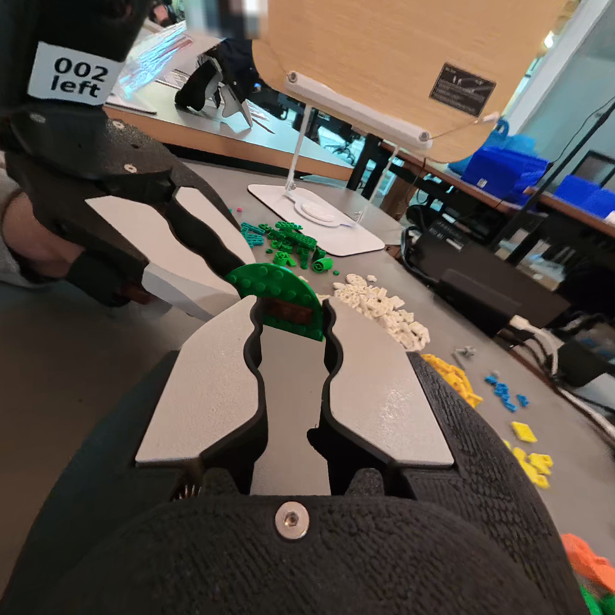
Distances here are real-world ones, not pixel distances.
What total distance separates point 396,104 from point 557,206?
4.301ft

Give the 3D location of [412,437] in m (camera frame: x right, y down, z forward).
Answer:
(0.024, 0.030, 0.068)

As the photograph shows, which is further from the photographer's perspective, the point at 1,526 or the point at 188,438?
the point at 1,526

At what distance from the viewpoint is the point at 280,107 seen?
300.7 cm

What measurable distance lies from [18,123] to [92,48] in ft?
0.155

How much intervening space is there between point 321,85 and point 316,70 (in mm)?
31

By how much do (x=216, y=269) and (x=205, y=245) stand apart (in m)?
0.015

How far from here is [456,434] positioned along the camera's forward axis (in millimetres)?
69

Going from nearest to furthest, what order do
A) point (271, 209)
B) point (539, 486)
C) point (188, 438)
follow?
point (188, 438) → point (539, 486) → point (271, 209)

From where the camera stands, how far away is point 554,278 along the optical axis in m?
3.120

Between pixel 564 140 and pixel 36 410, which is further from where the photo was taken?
pixel 564 140

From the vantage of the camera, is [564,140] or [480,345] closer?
[480,345]

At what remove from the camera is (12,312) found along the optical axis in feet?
0.589

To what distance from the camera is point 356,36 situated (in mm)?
389

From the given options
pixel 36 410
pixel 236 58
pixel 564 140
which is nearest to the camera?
pixel 36 410

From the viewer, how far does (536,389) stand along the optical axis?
1.126ft

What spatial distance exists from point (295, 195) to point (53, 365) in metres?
0.468

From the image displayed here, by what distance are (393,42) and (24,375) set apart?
1.682 feet

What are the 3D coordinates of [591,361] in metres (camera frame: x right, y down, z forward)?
(0.337, 0.065, 0.361)

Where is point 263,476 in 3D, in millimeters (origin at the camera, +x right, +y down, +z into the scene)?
(-26, 97, 161)

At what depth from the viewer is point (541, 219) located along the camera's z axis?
1490mm

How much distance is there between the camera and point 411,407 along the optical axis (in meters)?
0.076

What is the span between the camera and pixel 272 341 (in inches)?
9.73
